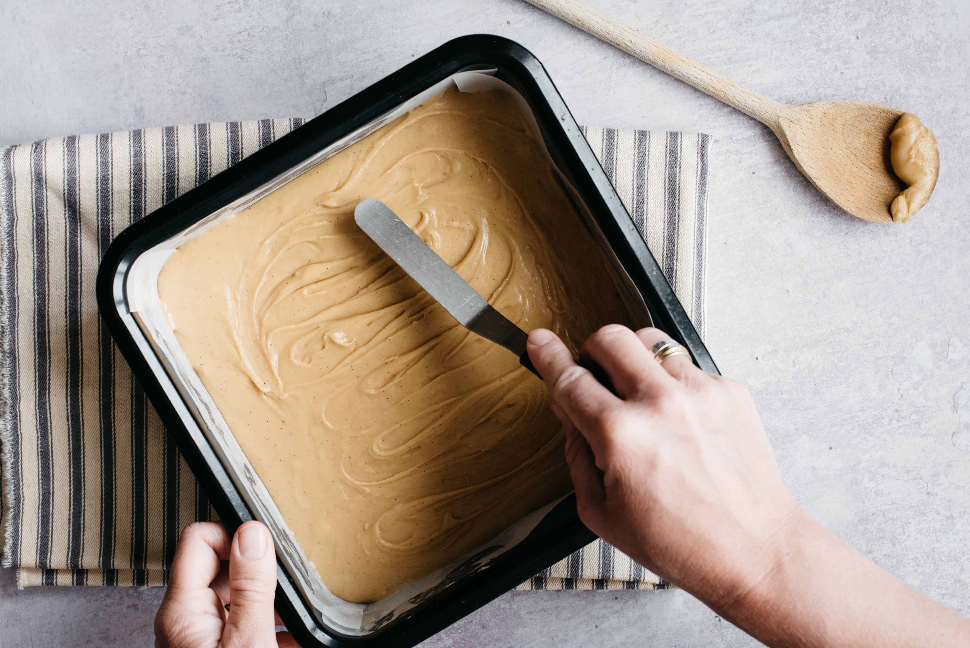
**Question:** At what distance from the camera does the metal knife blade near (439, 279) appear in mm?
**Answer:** 310mm.

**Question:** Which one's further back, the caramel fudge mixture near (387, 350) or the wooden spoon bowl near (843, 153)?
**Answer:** The wooden spoon bowl.

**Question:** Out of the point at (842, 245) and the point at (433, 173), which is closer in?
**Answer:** The point at (433, 173).

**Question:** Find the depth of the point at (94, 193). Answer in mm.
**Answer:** 354mm.

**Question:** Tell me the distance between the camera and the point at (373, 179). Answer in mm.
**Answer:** 321mm.

